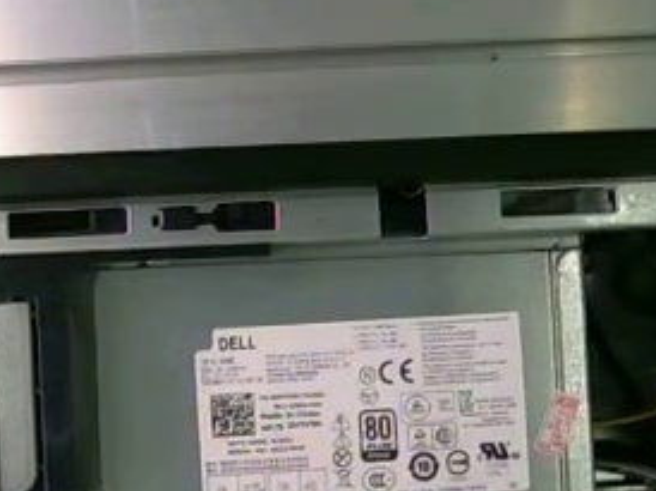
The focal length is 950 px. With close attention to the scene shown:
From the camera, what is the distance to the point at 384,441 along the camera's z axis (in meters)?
0.222

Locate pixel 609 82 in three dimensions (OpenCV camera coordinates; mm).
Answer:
(115, -66, 401)

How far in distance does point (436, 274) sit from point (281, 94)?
18.1 cm

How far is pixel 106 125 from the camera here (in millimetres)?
379

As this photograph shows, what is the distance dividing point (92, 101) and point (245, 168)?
18.8 centimetres

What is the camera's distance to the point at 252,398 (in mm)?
219

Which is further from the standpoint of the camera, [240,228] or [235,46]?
[235,46]

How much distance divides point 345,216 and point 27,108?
209 mm

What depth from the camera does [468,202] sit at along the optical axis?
0.219m

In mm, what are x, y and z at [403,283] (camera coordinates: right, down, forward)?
(17, 9, 225)

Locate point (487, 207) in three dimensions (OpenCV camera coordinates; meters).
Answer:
(0.036, -0.008, 0.219)

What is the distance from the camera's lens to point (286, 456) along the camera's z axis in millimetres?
219

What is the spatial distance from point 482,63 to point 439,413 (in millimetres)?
210

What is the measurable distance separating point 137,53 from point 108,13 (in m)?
0.020

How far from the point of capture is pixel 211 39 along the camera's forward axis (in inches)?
15.21

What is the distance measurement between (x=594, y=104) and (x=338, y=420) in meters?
0.230

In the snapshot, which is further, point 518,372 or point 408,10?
point 408,10

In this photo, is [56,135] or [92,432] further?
[56,135]

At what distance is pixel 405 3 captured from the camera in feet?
1.297

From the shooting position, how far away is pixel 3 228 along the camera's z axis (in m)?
0.208

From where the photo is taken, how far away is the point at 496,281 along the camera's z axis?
227 mm
